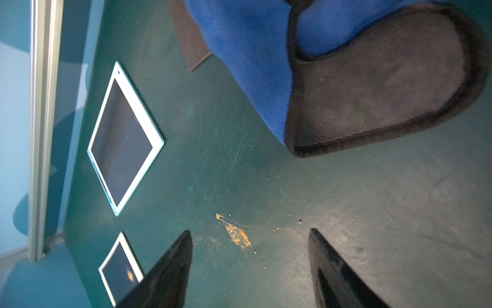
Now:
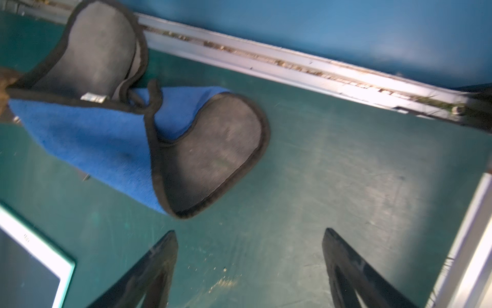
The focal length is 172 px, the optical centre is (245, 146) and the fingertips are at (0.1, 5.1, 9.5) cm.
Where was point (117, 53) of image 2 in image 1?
out of view
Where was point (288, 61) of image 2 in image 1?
out of view
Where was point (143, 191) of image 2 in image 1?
[275, 103]
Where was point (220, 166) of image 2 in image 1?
[354, 115]
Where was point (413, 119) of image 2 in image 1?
out of view
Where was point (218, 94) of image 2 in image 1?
[415, 5]
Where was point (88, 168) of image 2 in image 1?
[226, 49]
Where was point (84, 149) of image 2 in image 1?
[228, 22]
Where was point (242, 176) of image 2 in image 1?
[381, 139]
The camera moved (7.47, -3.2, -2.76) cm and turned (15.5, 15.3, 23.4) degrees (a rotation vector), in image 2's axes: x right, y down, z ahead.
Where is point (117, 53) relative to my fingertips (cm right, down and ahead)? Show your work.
In image 1: out of view, so can't triangulate
Depth ≈ 21.6 cm
Right of the camera ≈ -16.2 cm
Down from the camera ≈ -10.8 cm
From the fingertips = (right, down, depth) - fingertips = (-16.2, -10.8, 21.6) - (0.1, 5.1, 9.5) = (-16.3, -15.9, 12.1) cm
Between the fingers? no
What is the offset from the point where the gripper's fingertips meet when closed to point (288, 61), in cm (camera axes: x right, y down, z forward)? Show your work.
In image 1: out of view, so can't triangulate
Depth ≈ 18.7 cm
Right of the camera ≈ 4.6 cm
Down from the camera ≈ -8.5 cm
From the fingertips = (right, down, depth) - fingertips = (4.6, -8.5, 18.7) - (0.1, 5.1, 9.5) = (4.5, -13.6, 9.2) cm
Between the fingers? no
